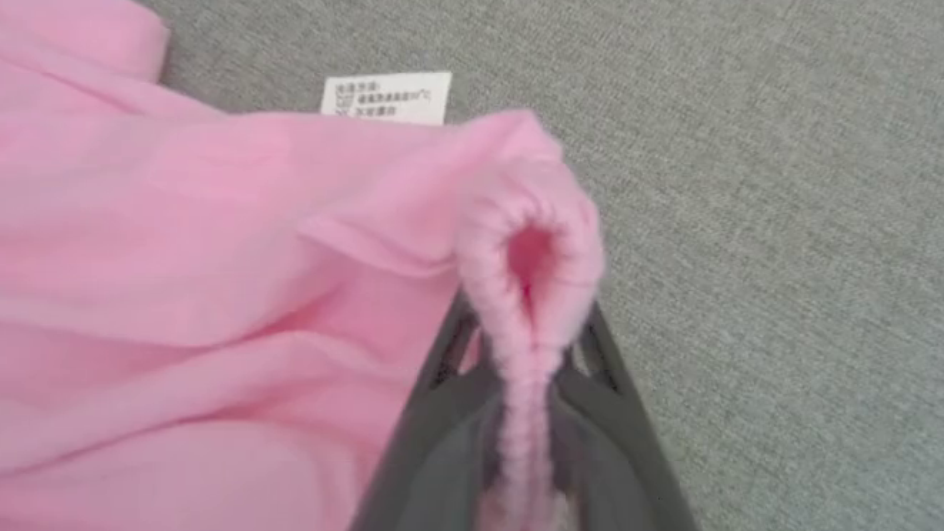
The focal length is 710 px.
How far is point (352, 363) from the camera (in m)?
0.15
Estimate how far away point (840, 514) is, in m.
0.14
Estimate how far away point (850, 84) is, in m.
0.19
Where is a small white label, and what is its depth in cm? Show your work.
Position in the image: (387, 97)
Edge pixels: (322, 98), (447, 98)
Span in the image = 447 − 322 = 125 px
Physical span ≈ 3.3 cm
Depth = focal length × physical span ÷ span in the image = 710 × 3.3 ÷ 125 = 18.7 cm
